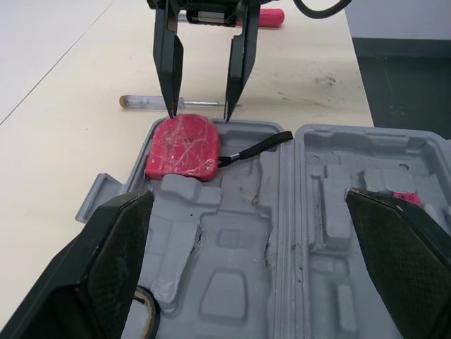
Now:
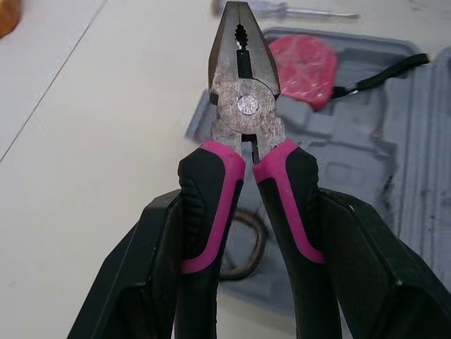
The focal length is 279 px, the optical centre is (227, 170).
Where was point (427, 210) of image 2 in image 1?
[296, 262]
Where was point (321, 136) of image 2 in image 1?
[211, 207]
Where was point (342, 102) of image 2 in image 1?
[228, 174]
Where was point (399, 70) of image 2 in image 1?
[269, 145]
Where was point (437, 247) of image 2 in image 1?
[307, 296]
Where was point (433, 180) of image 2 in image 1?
[299, 235]
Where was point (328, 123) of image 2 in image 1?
[215, 194]
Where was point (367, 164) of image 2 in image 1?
[250, 227]
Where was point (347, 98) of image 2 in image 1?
[232, 171]
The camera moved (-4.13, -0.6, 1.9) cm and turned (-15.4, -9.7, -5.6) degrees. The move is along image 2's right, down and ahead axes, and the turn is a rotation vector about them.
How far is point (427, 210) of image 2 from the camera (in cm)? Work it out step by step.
Same point in image 1: (296, 262)
Lens distortion: small
With the camera's turn undone = (296, 262) rotated by (15.4, 9.7, 5.6) degrees = (338, 195)
Disparity in x = 338 - 427 = -89 px
Pixels from centre = 338 - 227 = 111 px
Depth = (focal length × move right - pixels from centre × move ahead) / disparity = (279 × (-4.13) - 111 × 1.9) / (-89) = (-1152.27 - 210.9) / (-89) = -1363.17 / (-89) = 15.3 cm
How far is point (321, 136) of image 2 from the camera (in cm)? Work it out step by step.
Same point in image 1: (211, 207)
Lens distortion: small
With the camera's turn undone = (211, 207) rotated by (15.4, 9.7, 5.6) degrees = (259, 132)
Disparity in x = 259 - 321 = -62 px
Pixels from centre = 259 - 227 = 32 px
Depth = (focal length × move right - pixels from centre × move ahead) / disparity = (279 × (-4.13) - 32 × 1.9) / (-62) = (-1152.27 - 60.8) / (-62) = -1213.07 / (-62) = 19.6 cm
